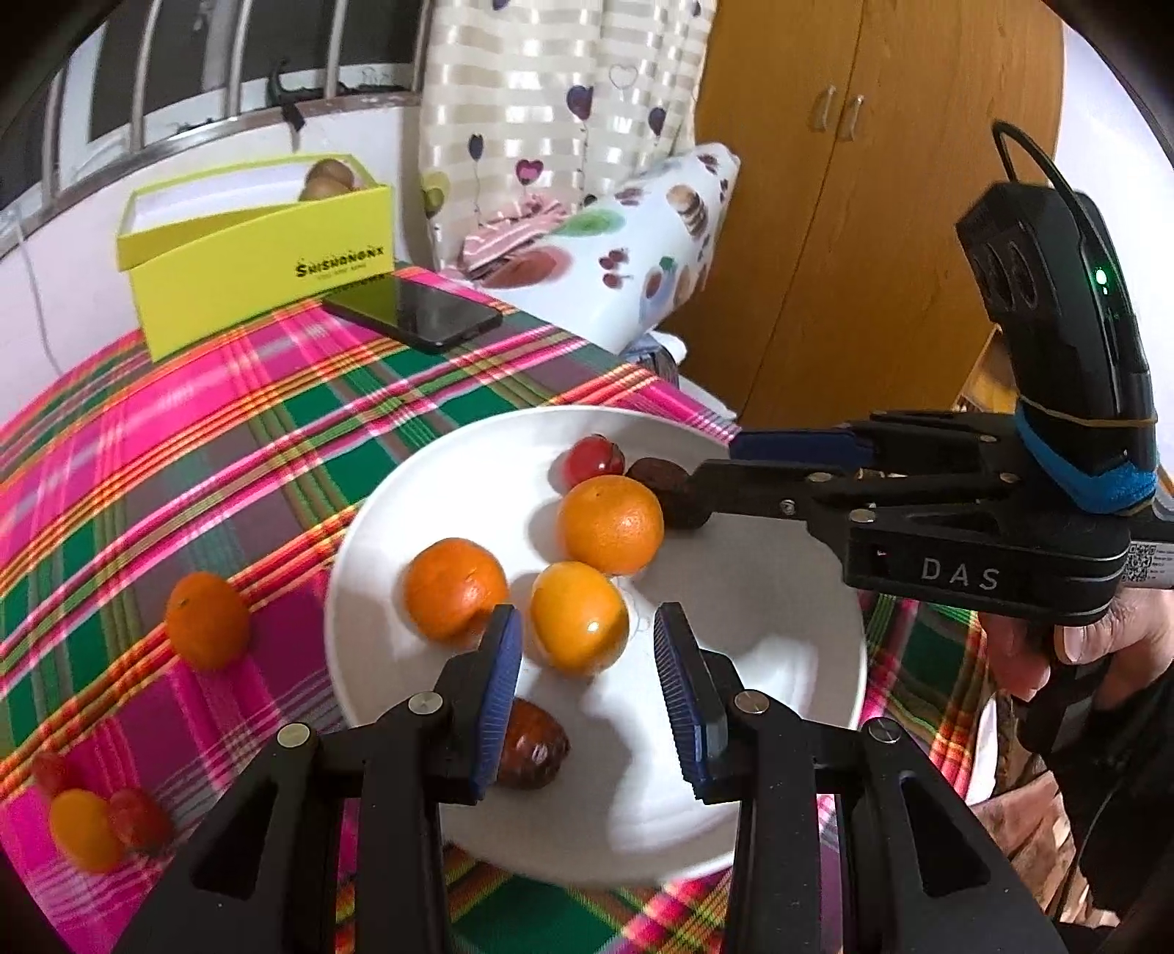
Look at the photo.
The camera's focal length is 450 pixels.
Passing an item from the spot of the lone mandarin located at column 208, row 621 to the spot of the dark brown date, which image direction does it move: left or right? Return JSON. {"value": "right"}
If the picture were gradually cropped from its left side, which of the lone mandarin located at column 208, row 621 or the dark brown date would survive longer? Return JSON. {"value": "the dark brown date"}
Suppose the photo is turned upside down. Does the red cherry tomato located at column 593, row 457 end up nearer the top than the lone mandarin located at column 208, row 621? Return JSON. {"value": "no"}
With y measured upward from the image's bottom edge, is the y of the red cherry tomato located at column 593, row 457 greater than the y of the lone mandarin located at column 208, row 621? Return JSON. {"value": "yes"}
